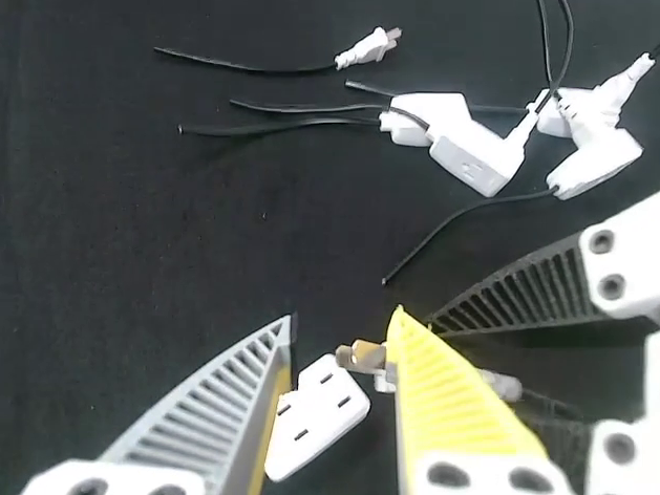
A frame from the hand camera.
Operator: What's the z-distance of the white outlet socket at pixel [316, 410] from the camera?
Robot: About 21.2 centimeters.
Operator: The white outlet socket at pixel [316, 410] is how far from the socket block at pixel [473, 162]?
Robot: About 16.2 centimeters.
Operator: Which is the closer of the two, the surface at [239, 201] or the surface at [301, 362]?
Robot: The surface at [301, 362].
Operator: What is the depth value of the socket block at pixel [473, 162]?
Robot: About 27.5 centimeters.
